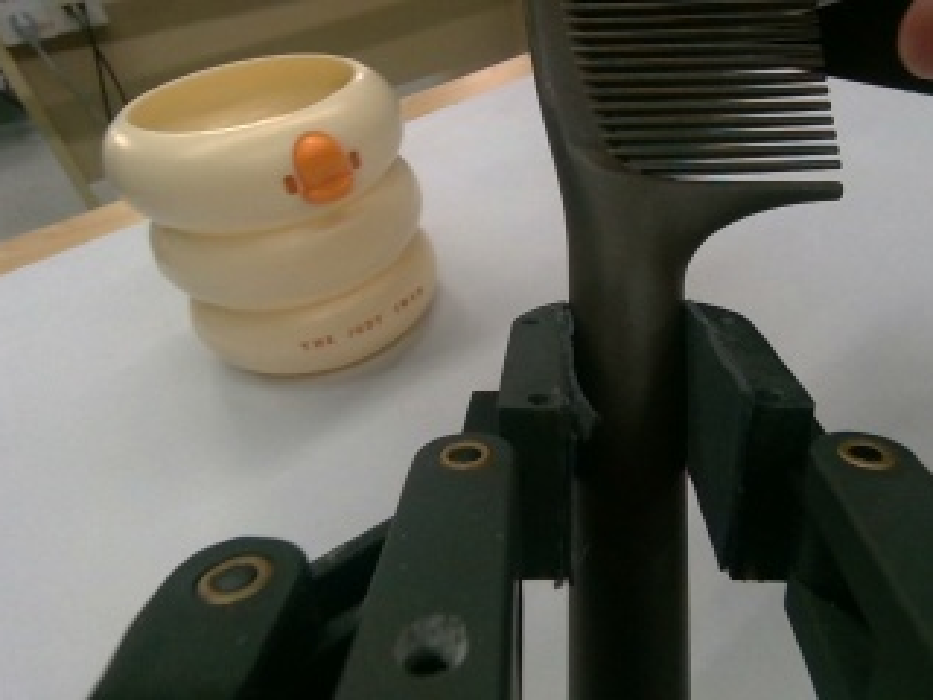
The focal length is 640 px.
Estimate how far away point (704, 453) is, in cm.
8.6
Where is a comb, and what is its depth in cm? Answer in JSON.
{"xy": [680, 83], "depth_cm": 9.6}
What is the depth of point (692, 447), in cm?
9.1
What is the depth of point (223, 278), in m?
0.219
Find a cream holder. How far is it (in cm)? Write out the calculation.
Pixel: (260, 138)
Edges: (105, 169), (402, 120)
Apparent span = √((402 - 105)² + (169 - 120)²) = 301 px
Actual span ≈ 9.9 cm
Depth = focal length × actual span / apparent span = 640 × 9.9 / 301 = 21.0 cm
